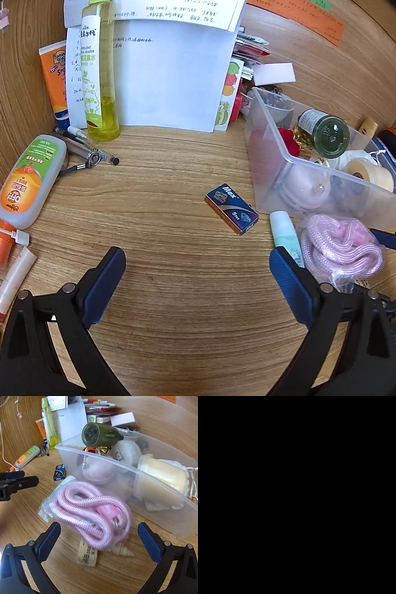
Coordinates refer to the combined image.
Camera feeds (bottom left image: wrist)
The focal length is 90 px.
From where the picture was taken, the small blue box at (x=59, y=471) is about 20 cm away.
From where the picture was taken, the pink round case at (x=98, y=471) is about 12 cm away.
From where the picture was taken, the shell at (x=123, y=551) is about 10 cm away.
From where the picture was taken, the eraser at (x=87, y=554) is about 10 cm away.
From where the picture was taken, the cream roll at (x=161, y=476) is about 9 cm away.
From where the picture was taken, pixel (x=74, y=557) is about 10 cm away.
